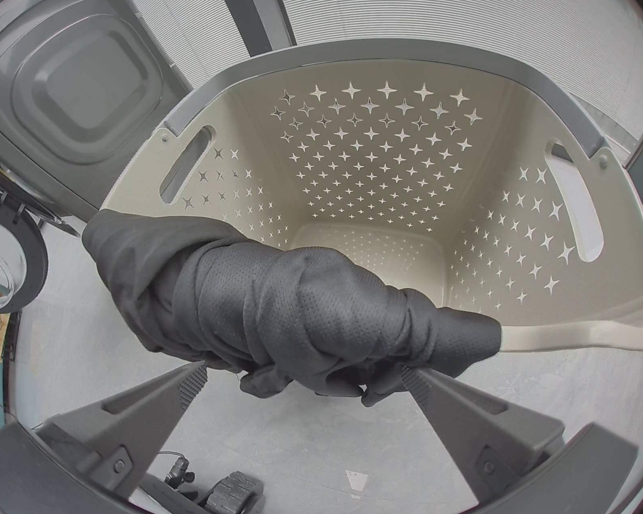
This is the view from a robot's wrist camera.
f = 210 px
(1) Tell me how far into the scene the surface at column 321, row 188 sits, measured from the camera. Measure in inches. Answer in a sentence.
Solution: From the look of it, the surface at column 321, row 188 is 14.6 in from the camera.
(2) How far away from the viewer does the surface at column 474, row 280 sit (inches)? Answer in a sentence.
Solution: The surface at column 474, row 280 has a depth from the camera of 10.5 in.
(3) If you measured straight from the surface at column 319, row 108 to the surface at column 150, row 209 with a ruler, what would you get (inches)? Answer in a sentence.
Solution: The straight-line distance between the surface at column 319, row 108 and the surface at column 150, row 209 is 8.8 in.
